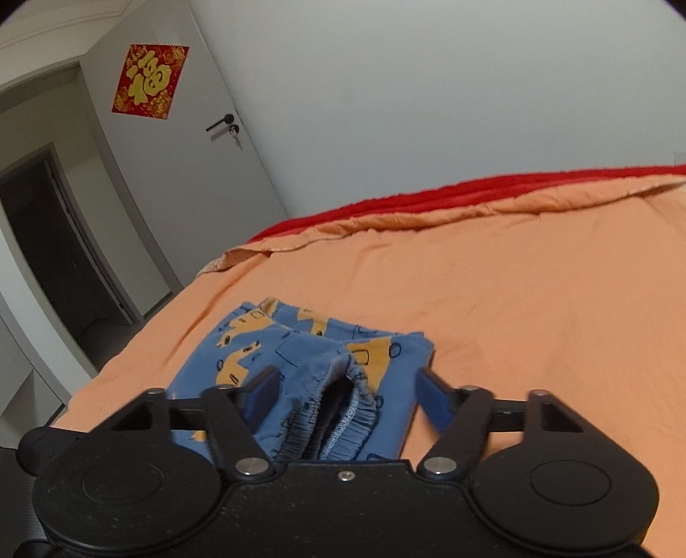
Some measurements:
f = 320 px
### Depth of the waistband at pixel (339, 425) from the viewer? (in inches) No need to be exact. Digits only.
7

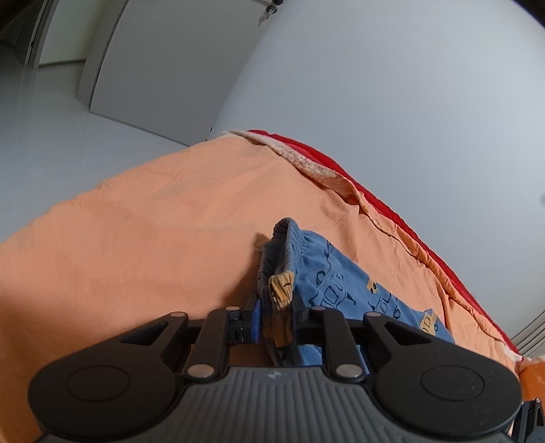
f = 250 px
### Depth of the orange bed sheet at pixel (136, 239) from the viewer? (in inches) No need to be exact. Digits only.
6

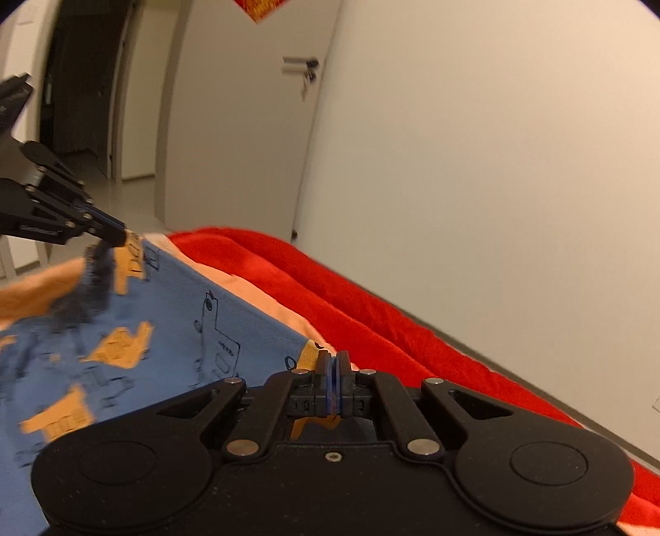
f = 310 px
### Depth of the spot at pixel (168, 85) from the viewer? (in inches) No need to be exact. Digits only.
50

